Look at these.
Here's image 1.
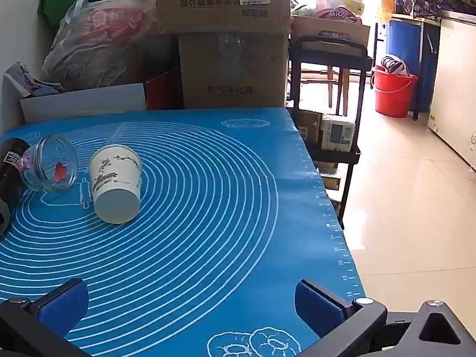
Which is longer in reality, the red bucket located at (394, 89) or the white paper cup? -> red bucket
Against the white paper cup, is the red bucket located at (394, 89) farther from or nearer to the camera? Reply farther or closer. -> farther
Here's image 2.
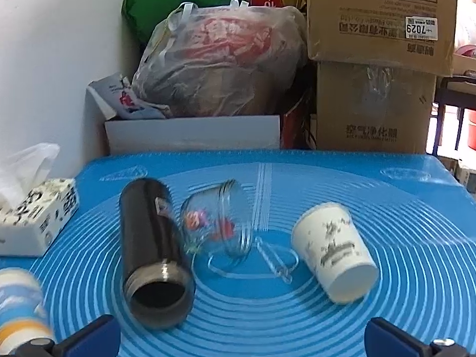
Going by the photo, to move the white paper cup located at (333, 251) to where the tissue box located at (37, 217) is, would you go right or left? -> left
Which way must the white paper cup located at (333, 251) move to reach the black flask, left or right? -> left
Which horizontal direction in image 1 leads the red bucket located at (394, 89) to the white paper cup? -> left
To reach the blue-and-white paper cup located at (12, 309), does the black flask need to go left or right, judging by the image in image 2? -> left
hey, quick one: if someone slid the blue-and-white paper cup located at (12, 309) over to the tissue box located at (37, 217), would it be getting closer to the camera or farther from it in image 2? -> farther
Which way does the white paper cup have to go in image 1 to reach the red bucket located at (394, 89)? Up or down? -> up
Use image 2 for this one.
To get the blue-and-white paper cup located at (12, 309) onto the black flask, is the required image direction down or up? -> up
